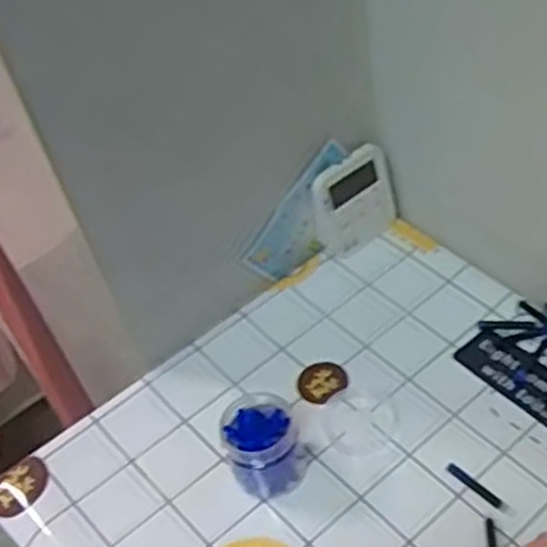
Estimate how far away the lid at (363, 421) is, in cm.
60.3
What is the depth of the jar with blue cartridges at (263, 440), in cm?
56.1
